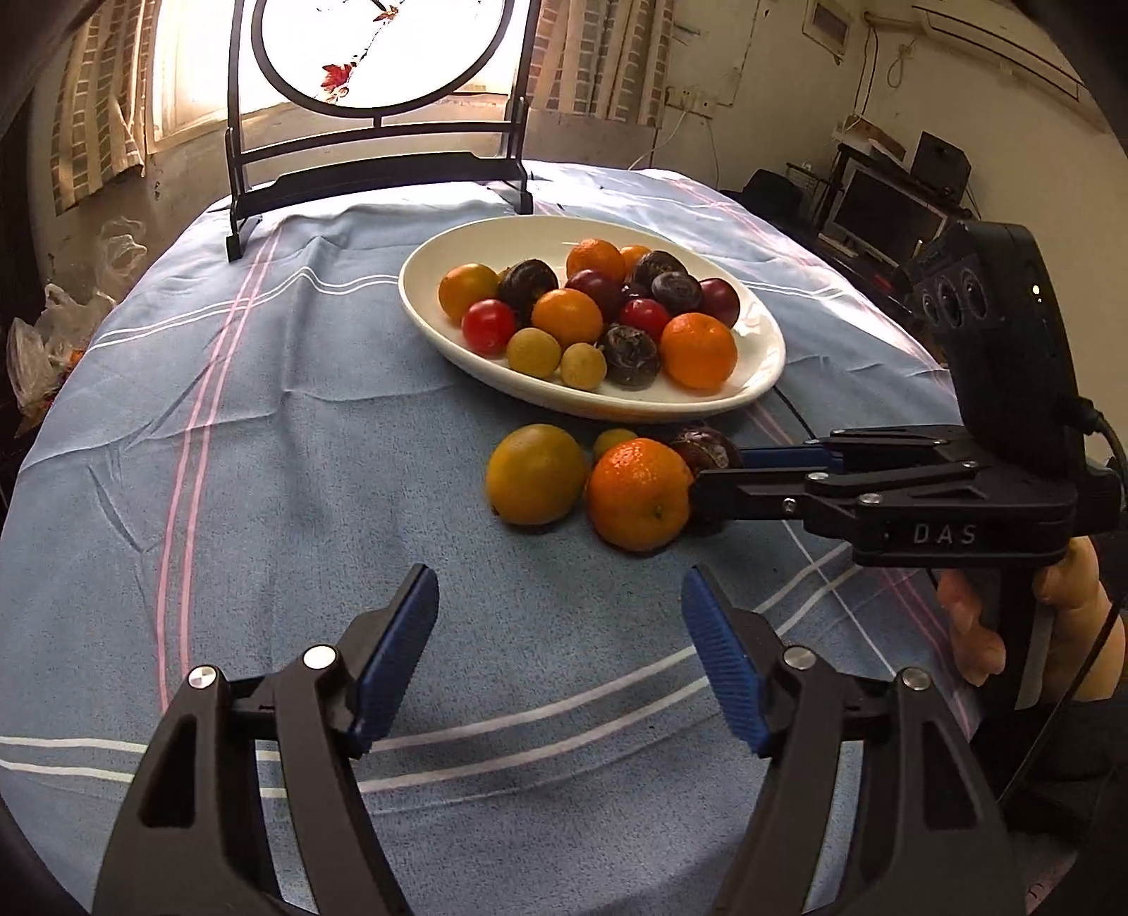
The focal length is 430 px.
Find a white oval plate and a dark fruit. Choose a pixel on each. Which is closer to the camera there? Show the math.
White oval plate: pixel (499, 243), depth: about 31.6 cm
Dark fruit: pixel (628, 348), depth: about 22.6 cm
Comparison: 22.6 < 31.6
Closer: dark fruit
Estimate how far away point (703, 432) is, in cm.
17.7
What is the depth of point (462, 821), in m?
0.10
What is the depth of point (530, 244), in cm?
32.9
